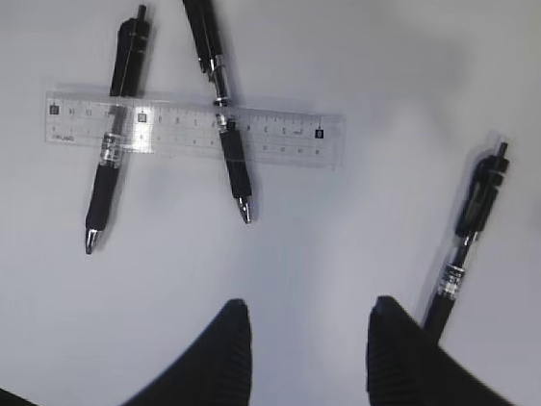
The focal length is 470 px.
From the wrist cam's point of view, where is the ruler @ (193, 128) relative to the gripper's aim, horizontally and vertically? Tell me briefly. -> 2.4 inches left and 0.2 inches up in the gripper's frame.
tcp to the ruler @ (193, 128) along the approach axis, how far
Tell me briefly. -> The ruler @ (193, 128): 6.6 inches.
